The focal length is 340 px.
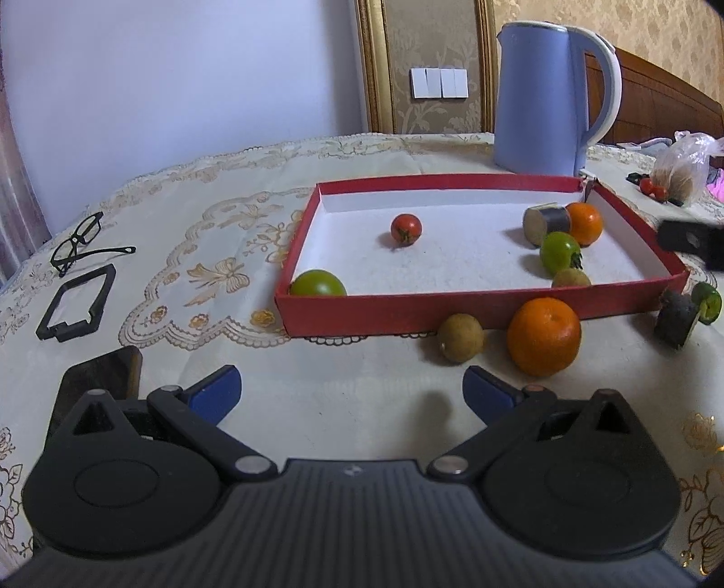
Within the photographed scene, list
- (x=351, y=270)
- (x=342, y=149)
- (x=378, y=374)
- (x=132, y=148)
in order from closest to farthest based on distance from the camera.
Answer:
(x=378, y=374)
(x=351, y=270)
(x=342, y=149)
(x=132, y=148)

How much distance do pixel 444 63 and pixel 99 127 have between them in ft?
3.50

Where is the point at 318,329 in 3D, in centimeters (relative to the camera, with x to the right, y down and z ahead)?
(-2.0, 2.6, 20.4)

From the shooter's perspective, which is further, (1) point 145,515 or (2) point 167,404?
(2) point 167,404

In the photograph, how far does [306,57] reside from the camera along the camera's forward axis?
79.2 centimetres

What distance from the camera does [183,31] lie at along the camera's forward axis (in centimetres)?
66.8

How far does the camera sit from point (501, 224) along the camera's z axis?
0.30 m

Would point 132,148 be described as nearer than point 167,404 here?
No

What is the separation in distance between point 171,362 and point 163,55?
973mm

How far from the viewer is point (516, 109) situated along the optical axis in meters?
0.38

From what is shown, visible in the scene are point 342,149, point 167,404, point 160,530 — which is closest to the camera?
point 160,530

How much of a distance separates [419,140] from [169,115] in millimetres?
740

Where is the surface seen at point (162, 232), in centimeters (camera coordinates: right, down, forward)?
(-24.1, -6.9, 38.0)

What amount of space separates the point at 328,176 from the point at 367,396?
35.3cm

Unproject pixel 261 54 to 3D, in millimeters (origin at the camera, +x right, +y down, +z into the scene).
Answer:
(-255, -652, 767)

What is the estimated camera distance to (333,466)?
0.06m

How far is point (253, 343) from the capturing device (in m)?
0.21

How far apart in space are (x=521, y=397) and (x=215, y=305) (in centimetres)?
22.2

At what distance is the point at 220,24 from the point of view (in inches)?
27.00

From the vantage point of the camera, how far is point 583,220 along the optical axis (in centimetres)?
24.3

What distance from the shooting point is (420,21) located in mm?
698

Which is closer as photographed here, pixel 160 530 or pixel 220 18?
pixel 160 530

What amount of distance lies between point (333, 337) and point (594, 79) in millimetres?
1259
